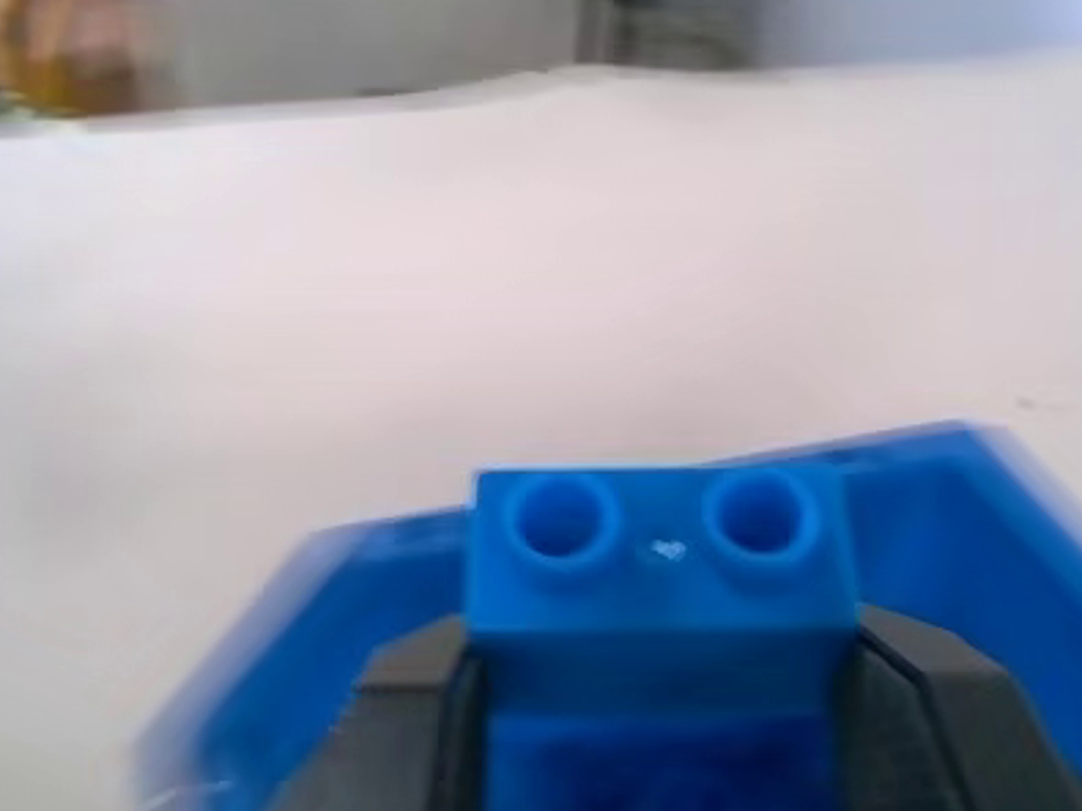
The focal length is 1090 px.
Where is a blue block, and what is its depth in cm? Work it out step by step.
Pixel: (628, 590)
Endpoints: (466, 595), (852, 588)
Size in pixels = √((852 − 466)² + (595 − 588)²) = 386 px
Real size ≈ 3.2 cm
Depth = focal length × real size ÷ size in pixels = 1090 × 3.2 ÷ 386 = 9.0 cm
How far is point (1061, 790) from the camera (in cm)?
6.7
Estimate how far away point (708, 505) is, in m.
0.09
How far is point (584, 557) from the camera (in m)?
0.09
